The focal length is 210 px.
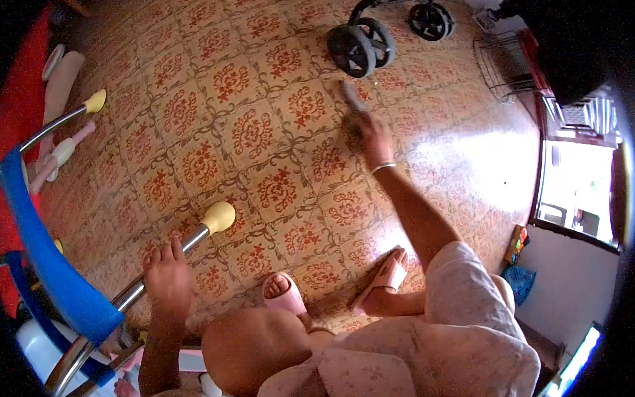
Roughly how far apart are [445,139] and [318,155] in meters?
0.45

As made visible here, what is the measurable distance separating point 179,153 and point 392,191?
495mm

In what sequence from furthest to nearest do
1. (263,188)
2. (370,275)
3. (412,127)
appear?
(370,275) → (412,127) → (263,188)

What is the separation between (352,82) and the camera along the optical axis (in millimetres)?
492

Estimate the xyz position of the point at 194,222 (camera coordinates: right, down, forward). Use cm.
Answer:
(-30.5, 6.1, 45.8)

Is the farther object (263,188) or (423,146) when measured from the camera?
(423,146)

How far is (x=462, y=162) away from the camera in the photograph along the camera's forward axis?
0.64 meters

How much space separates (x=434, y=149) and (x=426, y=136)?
0.05 meters

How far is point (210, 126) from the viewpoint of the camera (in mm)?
434

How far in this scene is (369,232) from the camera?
577 mm

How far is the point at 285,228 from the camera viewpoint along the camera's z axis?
0.52 meters

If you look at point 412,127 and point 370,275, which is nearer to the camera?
point 412,127

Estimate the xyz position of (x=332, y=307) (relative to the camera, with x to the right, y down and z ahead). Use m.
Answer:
(0.050, 0.345, 0.602)

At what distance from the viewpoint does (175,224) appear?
17.55 inches

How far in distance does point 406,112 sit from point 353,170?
0.820ft

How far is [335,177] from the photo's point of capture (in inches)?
20.69

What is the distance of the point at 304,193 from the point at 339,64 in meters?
0.35

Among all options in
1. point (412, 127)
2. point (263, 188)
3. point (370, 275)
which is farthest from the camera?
point (370, 275)

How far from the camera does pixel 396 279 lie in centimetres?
57.8

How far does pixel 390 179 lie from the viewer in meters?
0.43

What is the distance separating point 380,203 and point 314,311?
383 millimetres

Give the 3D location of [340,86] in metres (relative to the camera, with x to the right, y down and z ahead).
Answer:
(0.062, -0.288, 0.488)
